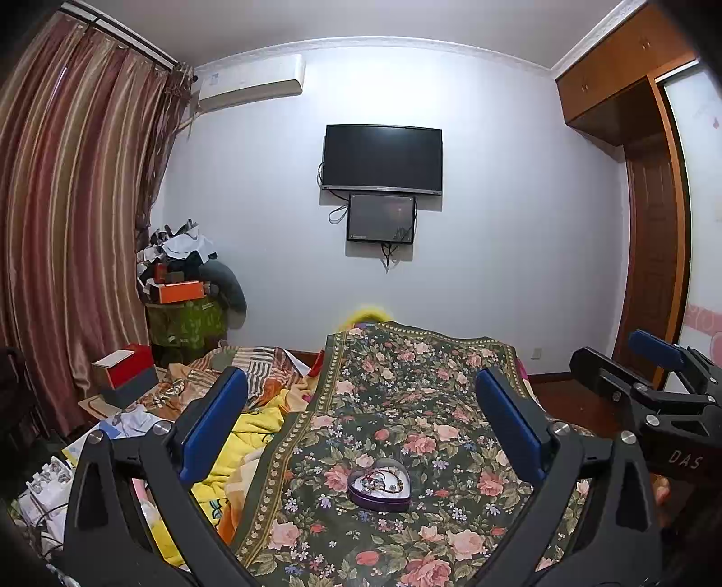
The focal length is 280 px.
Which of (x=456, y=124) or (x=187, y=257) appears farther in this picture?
(x=456, y=124)

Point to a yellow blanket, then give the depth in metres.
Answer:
[258,428], 0.550 metres

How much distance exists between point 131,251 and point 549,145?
300.6 cm

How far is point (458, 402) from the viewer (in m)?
0.678

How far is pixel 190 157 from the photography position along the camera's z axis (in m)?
1.685

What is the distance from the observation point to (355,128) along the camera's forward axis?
60.36 inches

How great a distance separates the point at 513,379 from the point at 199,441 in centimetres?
106.8

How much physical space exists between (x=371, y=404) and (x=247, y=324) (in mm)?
1402

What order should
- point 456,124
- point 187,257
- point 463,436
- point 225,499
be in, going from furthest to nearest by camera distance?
point 456,124 > point 187,257 > point 463,436 > point 225,499

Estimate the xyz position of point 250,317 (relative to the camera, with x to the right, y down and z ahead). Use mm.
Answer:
(-796, 189, 1846)

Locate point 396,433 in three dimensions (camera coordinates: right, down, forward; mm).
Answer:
(66, 276, 483)

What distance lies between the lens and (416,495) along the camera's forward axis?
1.160ft

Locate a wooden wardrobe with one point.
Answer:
(640, 135)

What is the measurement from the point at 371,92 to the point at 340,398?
6.020 ft

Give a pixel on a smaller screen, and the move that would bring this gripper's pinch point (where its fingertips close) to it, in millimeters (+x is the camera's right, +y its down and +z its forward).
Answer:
(380,218), offset (106, -462, 1475)

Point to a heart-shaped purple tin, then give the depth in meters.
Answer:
[378,495], 0.329 meters

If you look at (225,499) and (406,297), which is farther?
(406,297)

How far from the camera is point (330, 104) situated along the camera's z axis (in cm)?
157.0

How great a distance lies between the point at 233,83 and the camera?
1437mm

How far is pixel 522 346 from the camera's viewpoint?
68.97 inches

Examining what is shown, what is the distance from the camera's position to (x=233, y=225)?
5.720 feet

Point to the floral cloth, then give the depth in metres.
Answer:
(406, 406), 0.635 metres

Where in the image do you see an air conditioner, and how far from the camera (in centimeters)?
[250,83], 143.2 centimeters
